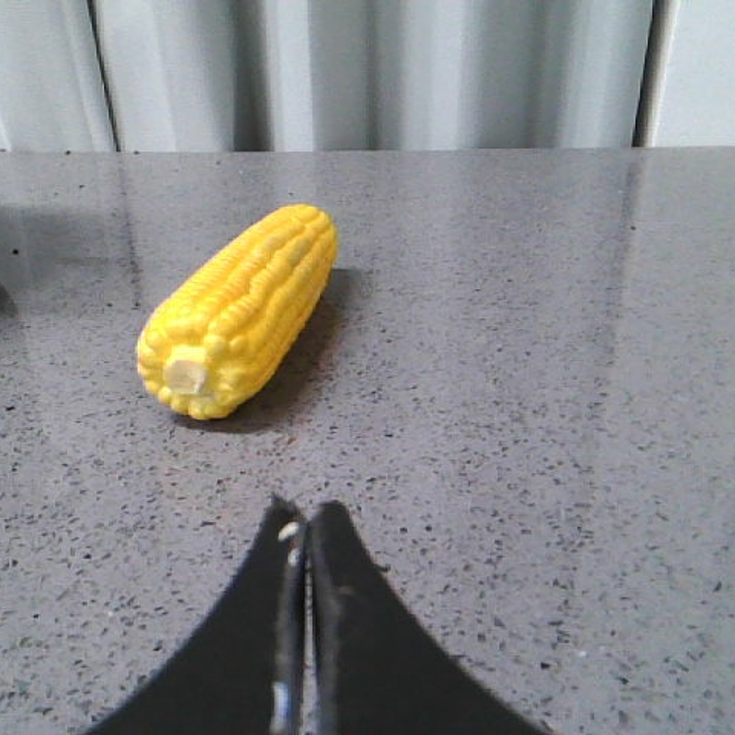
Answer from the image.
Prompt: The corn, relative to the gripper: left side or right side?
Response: left

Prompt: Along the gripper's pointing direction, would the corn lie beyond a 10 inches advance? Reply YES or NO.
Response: NO

